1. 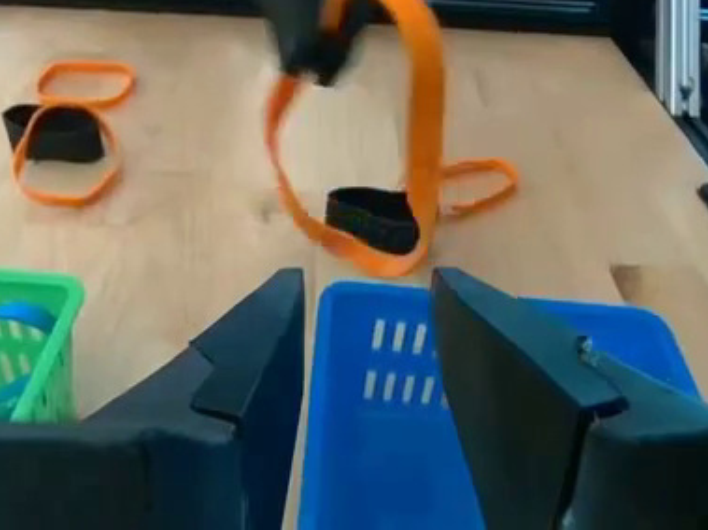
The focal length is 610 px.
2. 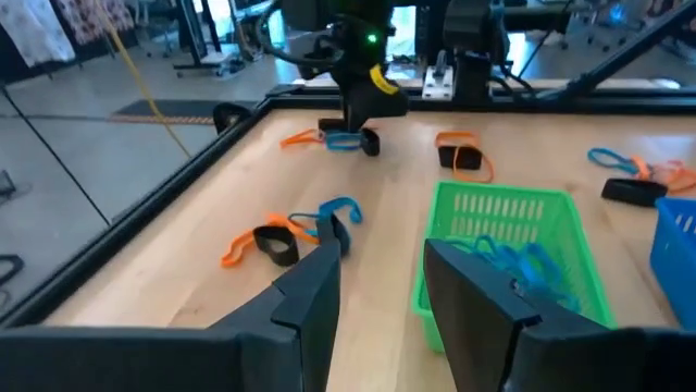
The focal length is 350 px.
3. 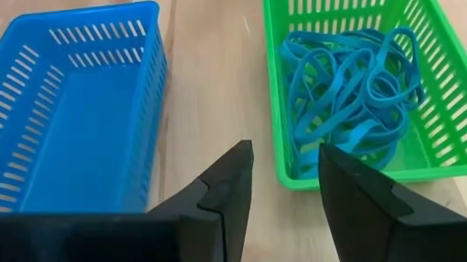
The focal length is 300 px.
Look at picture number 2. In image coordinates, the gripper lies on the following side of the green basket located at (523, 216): left.
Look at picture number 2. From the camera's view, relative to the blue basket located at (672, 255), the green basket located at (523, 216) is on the left.
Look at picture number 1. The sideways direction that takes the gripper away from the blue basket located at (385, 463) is left.
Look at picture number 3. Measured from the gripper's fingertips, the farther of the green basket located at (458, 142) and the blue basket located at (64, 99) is the blue basket.
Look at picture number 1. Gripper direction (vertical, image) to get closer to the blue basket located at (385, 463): down.
